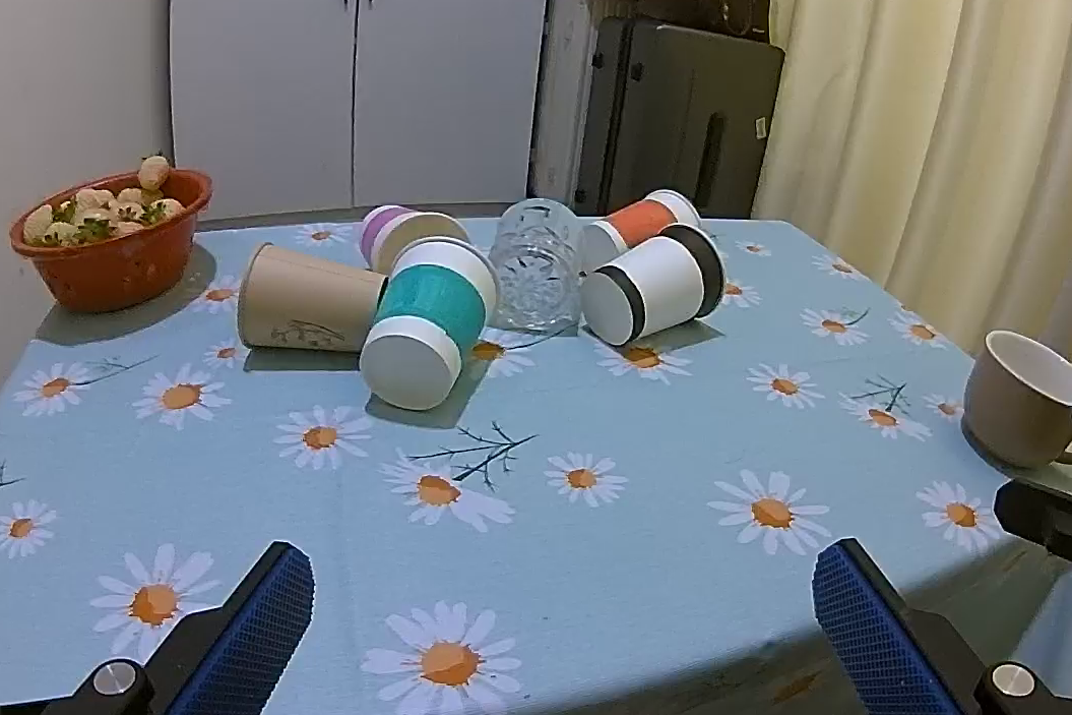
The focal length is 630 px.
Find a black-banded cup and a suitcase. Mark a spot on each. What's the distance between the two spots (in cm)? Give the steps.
Black-banded cup: at (656, 289), depth ≈ 42.5 cm
Suitcase: at (667, 121), depth ≈ 126.9 cm
Offset across the image ≈ 50.9 cm
Depth offset = 126.9 − 42.5 = 84.4 cm
Total distance = √(offset across the image² + depth offset²) = √(50.9² + 84.4²) = 98.6 cm
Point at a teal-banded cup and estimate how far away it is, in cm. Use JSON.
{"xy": [428, 330], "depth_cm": 33.1}
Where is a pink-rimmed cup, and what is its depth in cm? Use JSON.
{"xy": [402, 233], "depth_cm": 41.5}
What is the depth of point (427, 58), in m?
1.49
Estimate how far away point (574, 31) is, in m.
1.45
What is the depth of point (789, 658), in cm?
25.8
